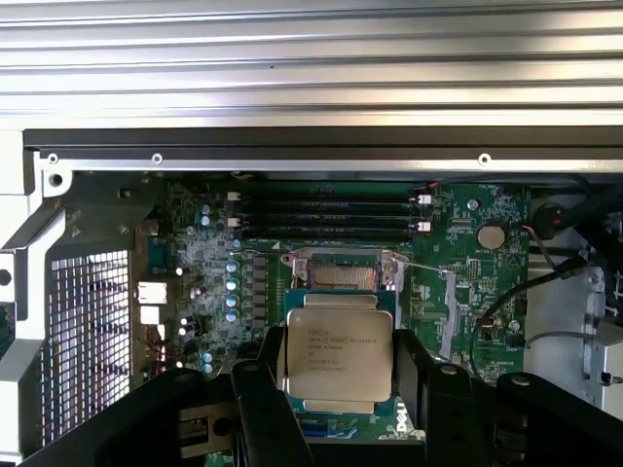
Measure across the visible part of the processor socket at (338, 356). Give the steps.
True size ~ 3.3 cm
Edge pixels: (338, 400), (340, 308)
Apparent size = sqrt((340 - 338)**2 + (400 - 308)**2) = 92 px
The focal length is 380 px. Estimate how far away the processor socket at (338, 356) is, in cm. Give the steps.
Distance = focal length * true size / apparent size = 380 * 3.3 / 92 = 13.6 cm
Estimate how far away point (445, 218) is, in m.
0.30
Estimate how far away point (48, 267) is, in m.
0.20
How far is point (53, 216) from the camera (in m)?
0.19
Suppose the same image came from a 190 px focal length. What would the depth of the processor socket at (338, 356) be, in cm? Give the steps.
Distance = focal length * true size / apparent size = 190 * 3.3 / 92 = 6.8 cm
